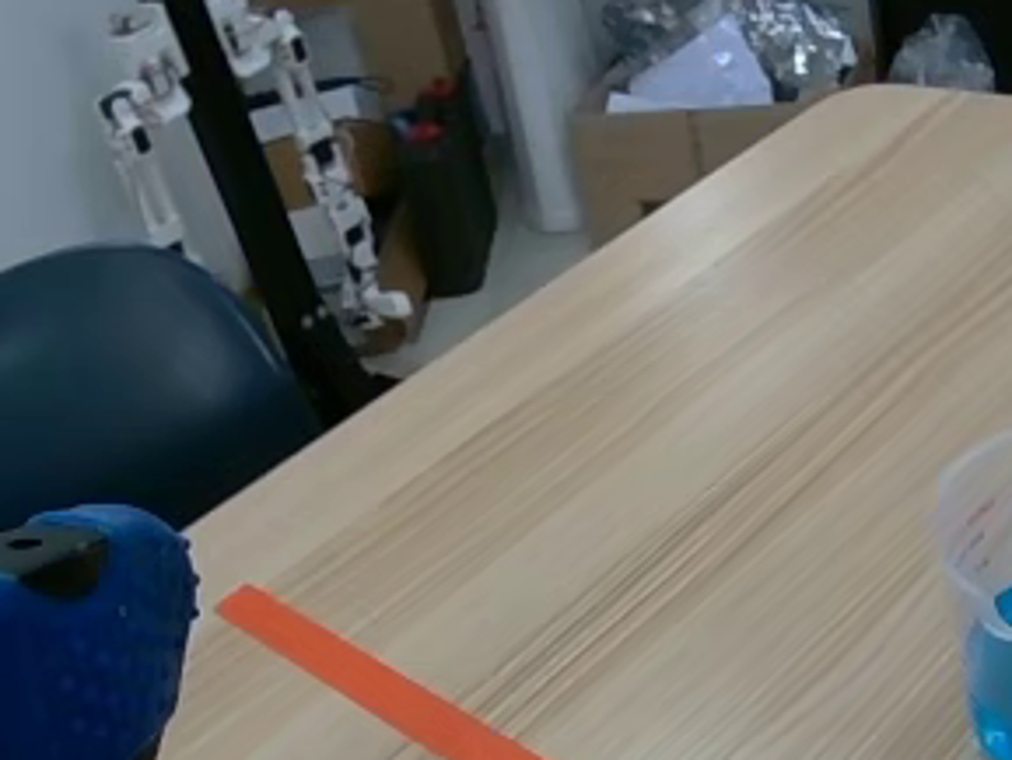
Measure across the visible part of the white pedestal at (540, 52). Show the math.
Actual size: about 17.1 cm
Endpoints: (498, 62), (591, 42)
Apparent size = sqrt((591 - 498)^2 + (62 - 42)^2) = 95 px
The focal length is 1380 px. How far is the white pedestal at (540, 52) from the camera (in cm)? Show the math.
Depth = focal length * actual size / apparent size = 1380 * 17.1 / 95 = 248.4 cm
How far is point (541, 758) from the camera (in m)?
0.463
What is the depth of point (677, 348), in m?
0.655
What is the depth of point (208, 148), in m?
1.887
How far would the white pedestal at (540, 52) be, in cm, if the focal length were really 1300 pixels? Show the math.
Depth = focal length * actual size / apparent size = 1300 * 17.1 / 95 = 234.0 cm
